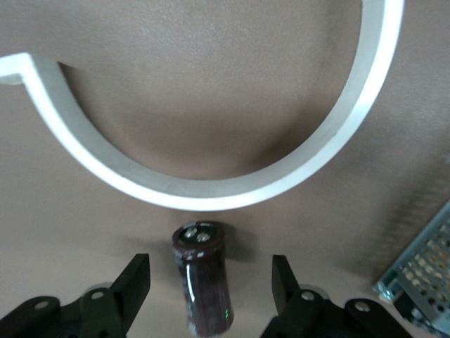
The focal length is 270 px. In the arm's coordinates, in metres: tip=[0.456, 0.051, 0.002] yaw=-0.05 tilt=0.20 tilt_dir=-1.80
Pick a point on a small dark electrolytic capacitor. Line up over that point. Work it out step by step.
Small dark electrolytic capacitor: at (197, 242)
Spot straight below the gripper: (210, 275)
Offset right in the picture: about -0.004 m
Offset up in the picture: about 0.028 m
Picture right, in the arm's axes = (cos(yaw), sin(yaw)) = (cos(-0.05), sin(-0.05)) = (0.999, -0.050)
Picture up, in the arm's axes = (-sin(yaw), cos(yaw)) = (0.050, 0.999)
Move = offset right * picture right + offset up * picture up = -0.004 * (0.999, -0.050) + 0.028 * (0.050, 0.999) = (-0.003, 0.028) m
New position = tip + move = (0.456, 0.051) + (-0.003, 0.028) = (0.453, 0.079) m
Distance to move = sqrt((-0.003)^2 + 0.028^2) = 0.028 m
Lined up before the move (within 0.02 m)? 0.028 >= 0.02, so no
